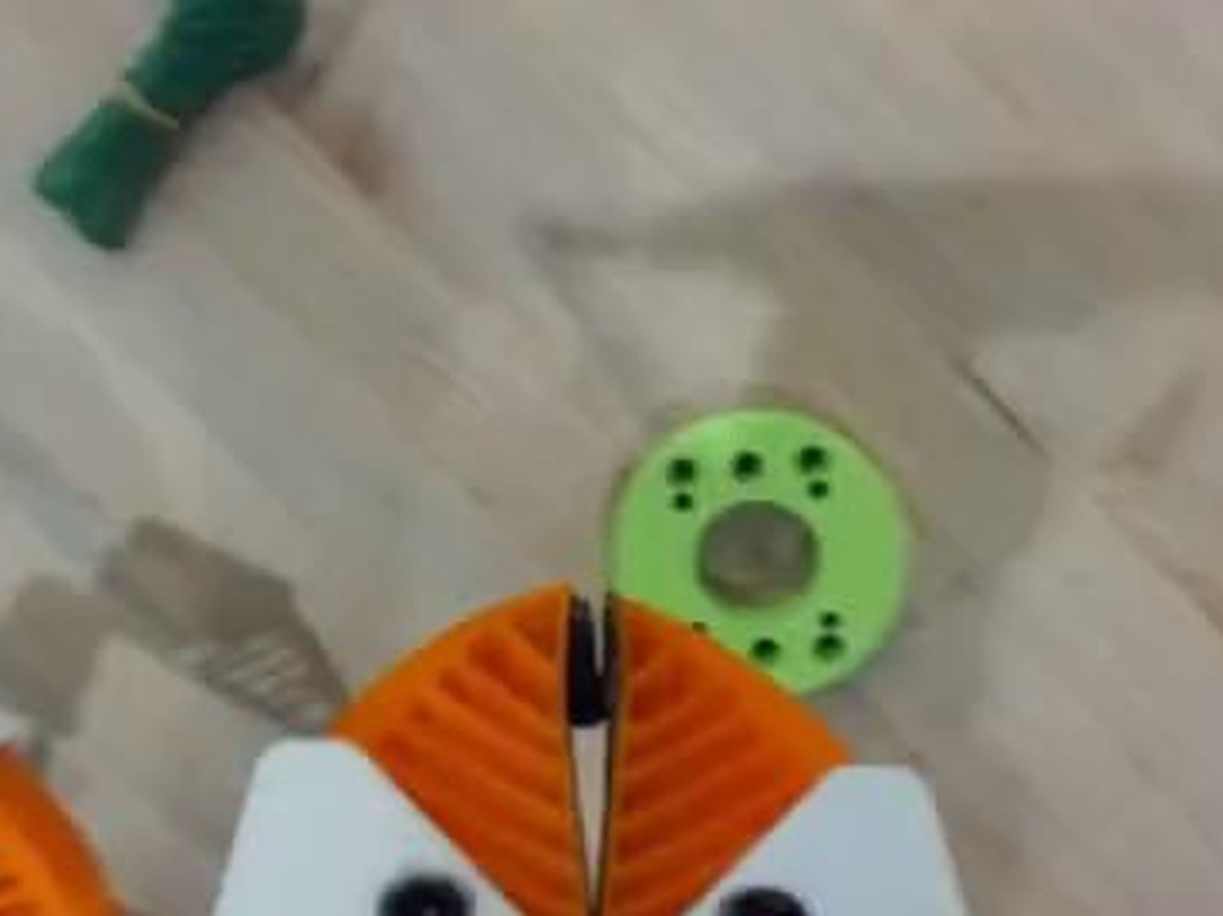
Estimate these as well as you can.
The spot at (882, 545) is 0.8in above the work surface.
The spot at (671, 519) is 0.8in above the work surface.
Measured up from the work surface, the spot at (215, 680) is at 0.0in.
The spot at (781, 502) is 0.8in above the work surface.
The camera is 15.1in above the work surface.
